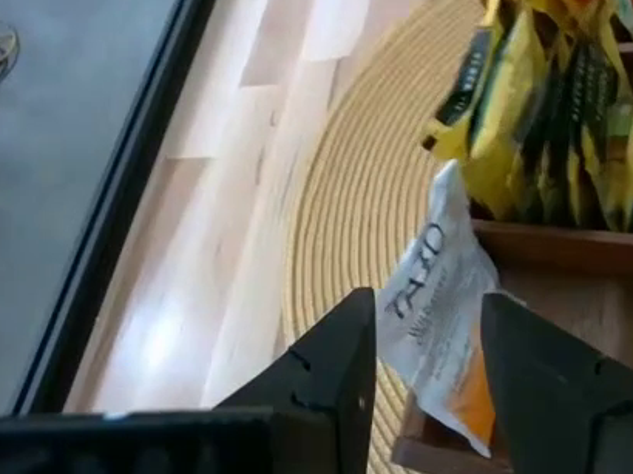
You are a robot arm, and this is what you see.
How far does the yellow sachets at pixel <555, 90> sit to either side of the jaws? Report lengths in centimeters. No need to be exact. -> Right 4 centimeters
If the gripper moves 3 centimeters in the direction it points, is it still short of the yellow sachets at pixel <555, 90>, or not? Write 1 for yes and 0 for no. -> 1
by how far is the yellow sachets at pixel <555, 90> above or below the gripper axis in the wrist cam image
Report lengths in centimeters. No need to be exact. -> Up 4 centimeters
